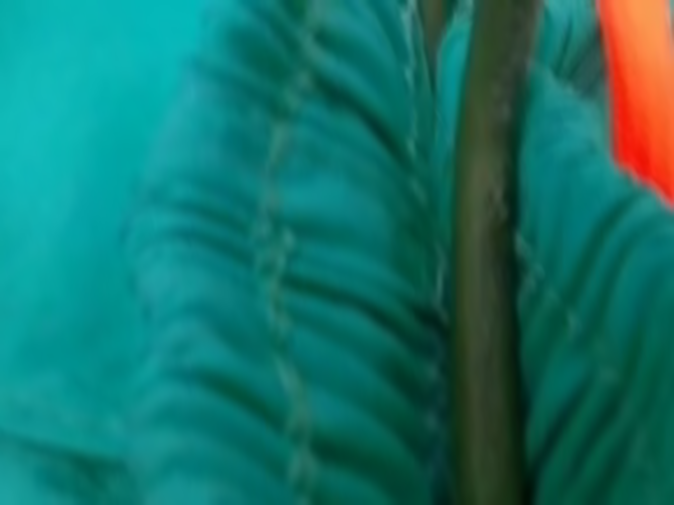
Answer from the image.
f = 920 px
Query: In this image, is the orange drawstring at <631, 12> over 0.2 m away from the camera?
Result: no
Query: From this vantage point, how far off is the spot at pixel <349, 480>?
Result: 0.074 m
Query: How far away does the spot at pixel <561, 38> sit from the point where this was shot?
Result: 0.091 m
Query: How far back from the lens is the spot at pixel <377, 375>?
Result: 0.079 m
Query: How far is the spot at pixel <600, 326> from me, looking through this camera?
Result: 0.074 m
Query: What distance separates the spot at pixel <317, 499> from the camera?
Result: 0.072 m
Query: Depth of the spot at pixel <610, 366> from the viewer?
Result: 0.073 m
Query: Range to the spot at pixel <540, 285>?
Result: 0.077 m
